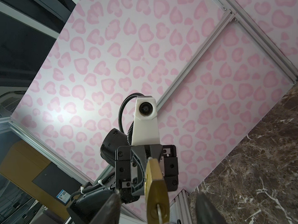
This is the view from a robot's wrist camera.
<question>Shift the hand to face the key at [159, 211]: how much over and up or down (centimetres)? Answer in a sentence.</question>
<answer>Correction is 0.3 cm to the right and 1.1 cm down.</answer>
<question>What's the range from the camera to the key at [159, 211] (centimetres)? Answer in a sentence.</question>
<answer>It's roughly 9.9 cm from the lens.</answer>
